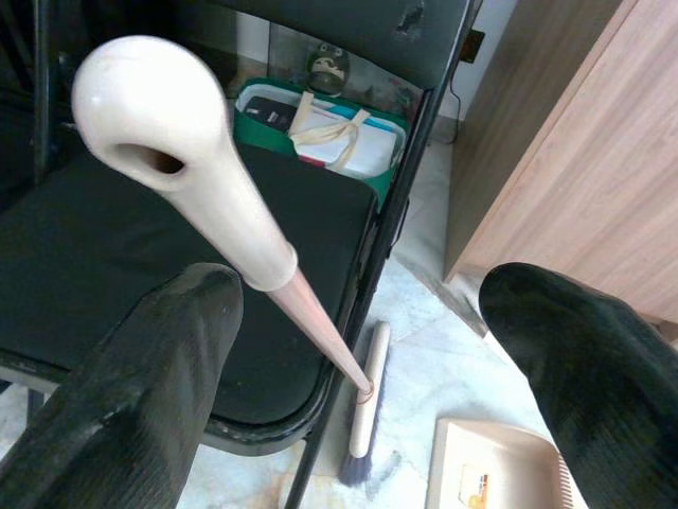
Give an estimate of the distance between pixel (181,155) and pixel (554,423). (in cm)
8.8 cm

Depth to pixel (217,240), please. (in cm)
12.8 cm

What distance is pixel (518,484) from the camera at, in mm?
767 mm

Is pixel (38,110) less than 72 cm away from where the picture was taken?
yes

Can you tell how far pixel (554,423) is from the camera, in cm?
7.8 cm

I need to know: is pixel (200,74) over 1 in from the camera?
yes

